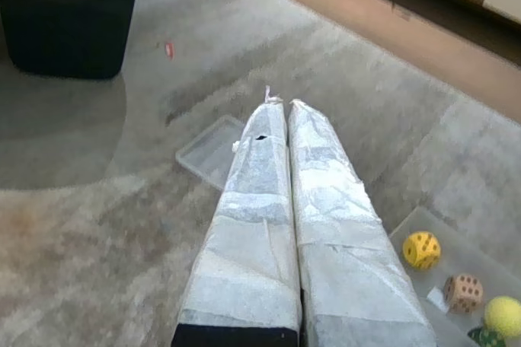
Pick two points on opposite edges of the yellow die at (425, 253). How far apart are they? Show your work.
True size ≈ 6.8 cm
Edges: (408, 236), (435, 263)
Size in pixels = √((435 - 408)² + (263 - 236)²) = 38 px
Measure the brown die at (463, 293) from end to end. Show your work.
True size ≈ 6.7 cm
Edges: (463, 274), (463, 313)
Size in pixels = 313 - 274 = 39 px
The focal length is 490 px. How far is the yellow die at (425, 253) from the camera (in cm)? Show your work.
Depth = focal length × true size / size in pixels = 490 × 6.8 / 38 = 87.7 cm
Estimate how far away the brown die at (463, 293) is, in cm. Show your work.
Depth = focal length × true size / size in pixels = 490 × 6.7 / 39 = 84.2 cm
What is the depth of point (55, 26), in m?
1.040
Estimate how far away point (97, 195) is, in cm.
92.4
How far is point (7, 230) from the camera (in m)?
0.841
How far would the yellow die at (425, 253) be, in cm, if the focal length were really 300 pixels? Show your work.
Depth = focal length × true size / size in pixels = 300 × 6.8 / 38 = 53.7 cm
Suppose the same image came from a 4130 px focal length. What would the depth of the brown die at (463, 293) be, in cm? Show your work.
Depth = focal length × true size / size in pixels = 4130 × 6.7 / 39 = 709.5 cm
